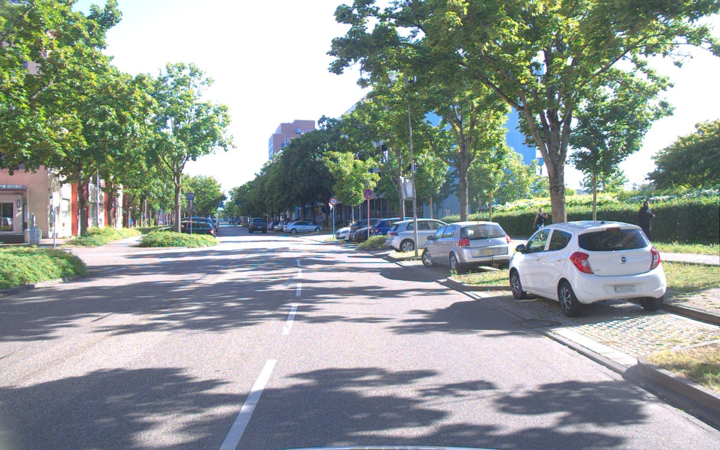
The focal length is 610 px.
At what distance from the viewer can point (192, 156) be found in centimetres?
3583

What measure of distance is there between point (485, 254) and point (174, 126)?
27077 millimetres

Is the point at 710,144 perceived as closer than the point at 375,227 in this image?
No

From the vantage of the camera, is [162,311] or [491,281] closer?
[162,311]

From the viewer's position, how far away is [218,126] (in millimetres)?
36928

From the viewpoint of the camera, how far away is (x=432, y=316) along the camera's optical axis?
33.2 feet

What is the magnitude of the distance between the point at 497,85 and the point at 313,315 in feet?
26.6

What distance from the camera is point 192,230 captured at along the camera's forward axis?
124 feet

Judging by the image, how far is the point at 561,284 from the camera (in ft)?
33.8

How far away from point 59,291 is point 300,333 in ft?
29.0

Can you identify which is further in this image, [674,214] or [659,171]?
[659,171]

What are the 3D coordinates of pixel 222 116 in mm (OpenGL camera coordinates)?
(-9232, 6428, -39022)

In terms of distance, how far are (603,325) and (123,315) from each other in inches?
309

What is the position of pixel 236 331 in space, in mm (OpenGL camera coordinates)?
(-1856, -1501, -8645)

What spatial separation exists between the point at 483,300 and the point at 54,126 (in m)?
16.5

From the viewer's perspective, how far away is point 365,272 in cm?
1867

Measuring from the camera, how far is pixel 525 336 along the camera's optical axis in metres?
8.41

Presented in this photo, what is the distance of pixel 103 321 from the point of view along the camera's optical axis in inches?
384

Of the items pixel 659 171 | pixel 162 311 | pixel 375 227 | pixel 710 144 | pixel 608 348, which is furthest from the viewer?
pixel 659 171

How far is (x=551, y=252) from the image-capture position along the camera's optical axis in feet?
35.2

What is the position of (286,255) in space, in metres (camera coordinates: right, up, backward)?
(-3.41, -1.40, -25.90)

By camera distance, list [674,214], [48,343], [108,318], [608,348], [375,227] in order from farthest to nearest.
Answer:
[375,227] > [674,214] > [108,318] > [48,343] > [608,348]

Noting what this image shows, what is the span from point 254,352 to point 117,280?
11.0 m
